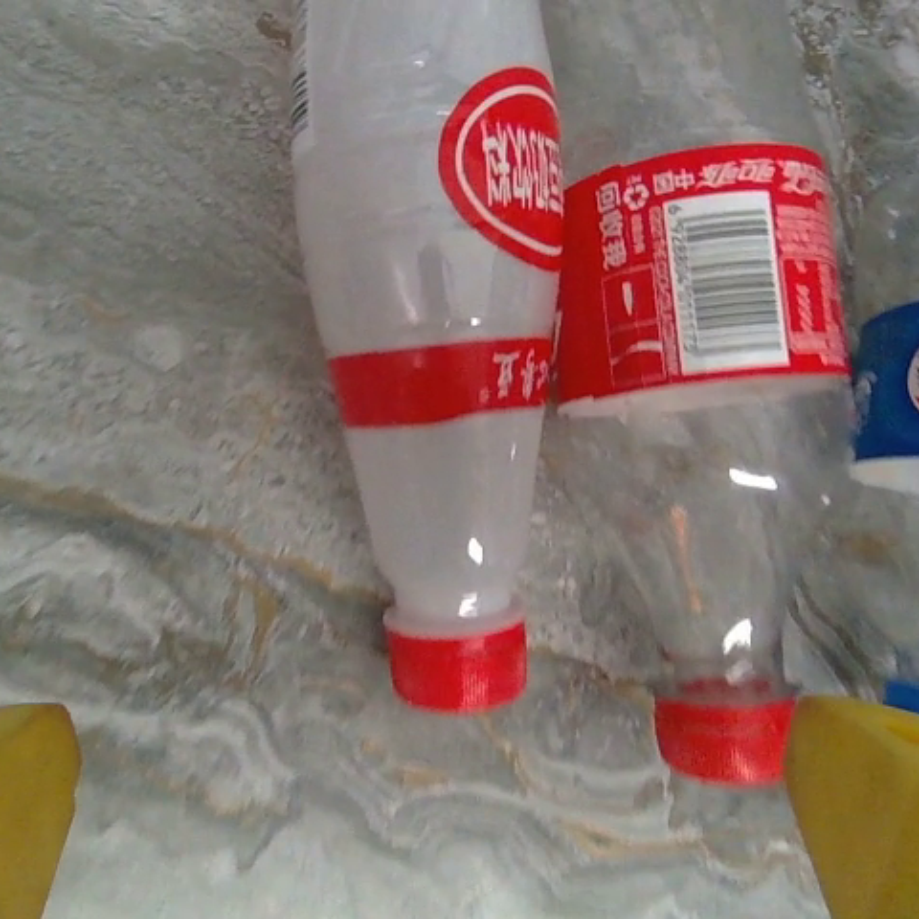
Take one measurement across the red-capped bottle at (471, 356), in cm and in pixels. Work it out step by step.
Actual size ≈ 4.3 cm
Opposite edges: (328, 356), (550, 356)
Apparent size = 550 - 328 = 222 px
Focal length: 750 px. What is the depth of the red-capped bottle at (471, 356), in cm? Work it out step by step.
Depth = focal length · actual size / apparent size = 750 · 4.3 / 222 = 14.5 cm
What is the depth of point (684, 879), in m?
0.196
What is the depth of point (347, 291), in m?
0.136
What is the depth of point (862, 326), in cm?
21.0
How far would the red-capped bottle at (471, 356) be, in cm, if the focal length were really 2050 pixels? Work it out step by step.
Depth = focal length · actual size / apparent size = 2050 · 4.3 / 222 = 39.7 cm
